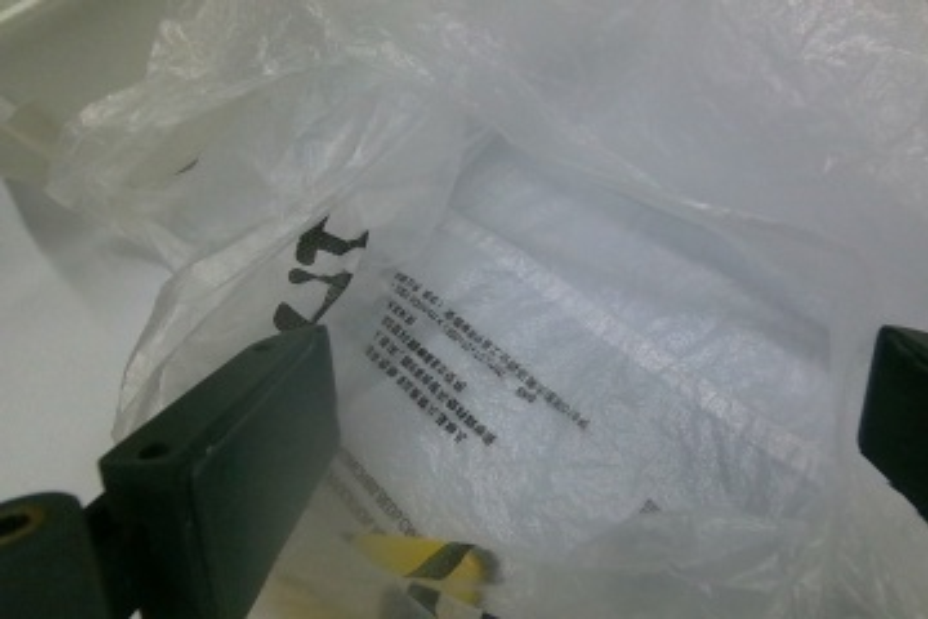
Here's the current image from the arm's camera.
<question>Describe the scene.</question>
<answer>A crumpled, translucent plastic bag with dark printing fills most of the view, lying on a pale surface. Dark gripper fingers reach in from the left and right sides. Something yellow and black shows near the bottom.</answer>
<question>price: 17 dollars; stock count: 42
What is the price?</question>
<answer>The price is 17 dollars.</answer>
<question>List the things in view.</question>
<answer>Plastic bag, gripper fingers, yellow and black item</answer>
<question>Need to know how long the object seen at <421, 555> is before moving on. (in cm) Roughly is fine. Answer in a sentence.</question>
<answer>Along its longest axis, the object seen at <421, 555> measures 3 centimeters.</answer>
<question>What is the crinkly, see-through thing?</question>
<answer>It is a clear plastic bag with dark printing on it.</answer>
